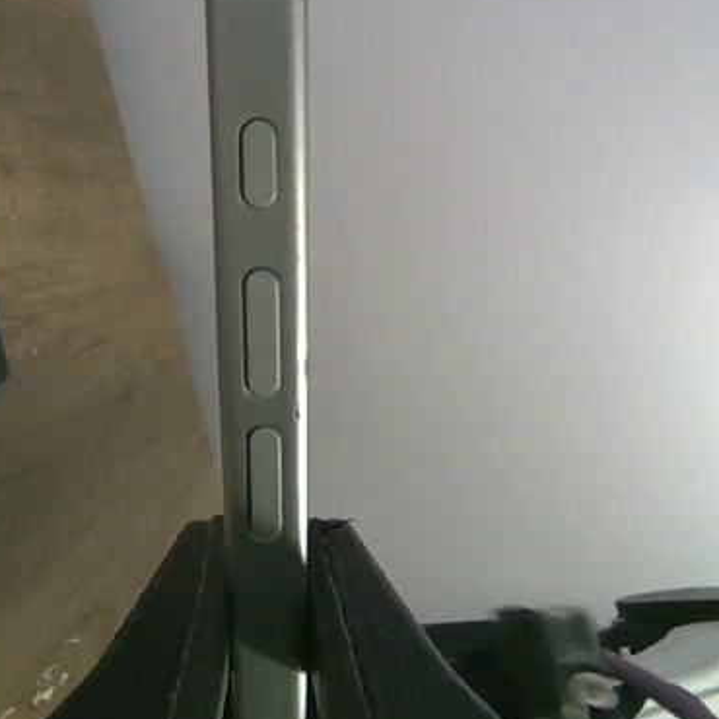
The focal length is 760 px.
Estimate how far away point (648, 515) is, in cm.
79.7
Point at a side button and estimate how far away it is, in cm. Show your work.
Pixel: (259, 333)
Edges: (262, 269), (262, 395)
Size in the image = 395 - 269 = 126 px
Real size: about 1.3 cm
Distance = focal length * real size / size in the image = 760 * 1.3 / 126 = 7.8 cm
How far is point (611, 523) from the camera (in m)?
0.807
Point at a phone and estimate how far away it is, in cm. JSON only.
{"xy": [255, 49], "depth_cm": 7.1}
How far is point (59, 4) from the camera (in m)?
0.731
